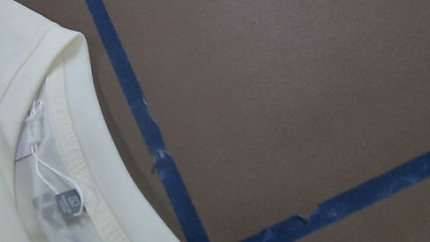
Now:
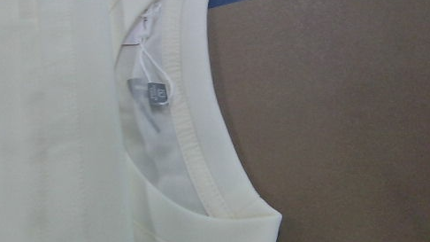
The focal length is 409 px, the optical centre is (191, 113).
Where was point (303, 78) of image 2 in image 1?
out of view
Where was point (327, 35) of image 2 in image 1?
out of view
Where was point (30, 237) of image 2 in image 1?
out of view
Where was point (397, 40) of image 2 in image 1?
out of view
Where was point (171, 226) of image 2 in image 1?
out of view
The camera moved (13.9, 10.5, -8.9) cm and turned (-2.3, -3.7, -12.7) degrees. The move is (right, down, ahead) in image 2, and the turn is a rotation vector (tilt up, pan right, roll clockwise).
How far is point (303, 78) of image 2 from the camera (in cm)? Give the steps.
Match in image 1: out of view, so can't triangulate
Depth by eye ≈ 23.6 cm
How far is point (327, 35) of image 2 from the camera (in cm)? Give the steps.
Match in image 1: out of view, so can't triangulate
Depth by eye ≈ 24.4 cm
